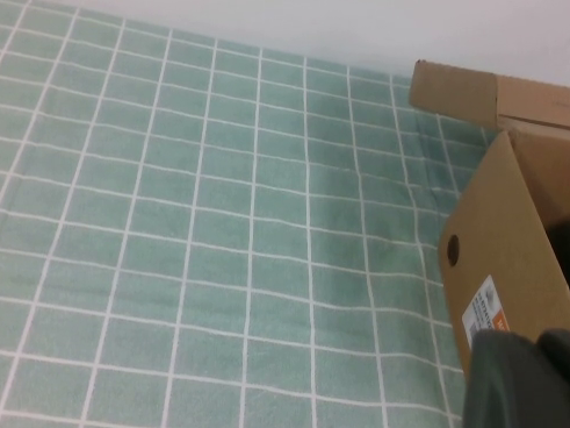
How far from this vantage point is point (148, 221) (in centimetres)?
52.4

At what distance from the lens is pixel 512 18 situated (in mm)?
701

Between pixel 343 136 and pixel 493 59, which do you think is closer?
pixel 343 136

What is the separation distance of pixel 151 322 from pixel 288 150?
22.5 centimetres

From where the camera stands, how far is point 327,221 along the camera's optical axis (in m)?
0.567

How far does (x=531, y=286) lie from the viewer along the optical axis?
1.336ft

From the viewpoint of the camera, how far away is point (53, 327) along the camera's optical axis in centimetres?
44.2

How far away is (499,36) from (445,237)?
274 millimetres

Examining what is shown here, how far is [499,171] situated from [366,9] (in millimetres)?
294

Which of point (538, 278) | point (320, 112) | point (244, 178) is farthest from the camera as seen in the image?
point (320, 112)

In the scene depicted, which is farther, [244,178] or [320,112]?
[320,112]

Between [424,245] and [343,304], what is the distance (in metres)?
0.102

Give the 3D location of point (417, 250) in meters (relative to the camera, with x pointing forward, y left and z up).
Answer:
(0.564, -0.106, -0.029)

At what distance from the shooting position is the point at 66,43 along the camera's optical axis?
0.664m

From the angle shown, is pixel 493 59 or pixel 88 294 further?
pixel 493 59

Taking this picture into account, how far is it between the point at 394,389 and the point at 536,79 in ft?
1.407

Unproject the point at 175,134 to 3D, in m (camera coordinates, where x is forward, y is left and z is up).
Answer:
(0.604, 0.094, 0.069)

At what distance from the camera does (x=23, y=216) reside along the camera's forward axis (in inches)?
19.70

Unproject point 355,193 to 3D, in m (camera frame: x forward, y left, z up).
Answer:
(0.599, -0.060, 0.017)

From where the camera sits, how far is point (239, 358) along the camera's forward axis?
1.494 ft

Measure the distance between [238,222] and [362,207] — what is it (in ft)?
0.363

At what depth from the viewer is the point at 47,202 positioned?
0.515m

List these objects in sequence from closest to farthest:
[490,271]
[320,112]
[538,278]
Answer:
[538,278] → [490,271] → [320,112]
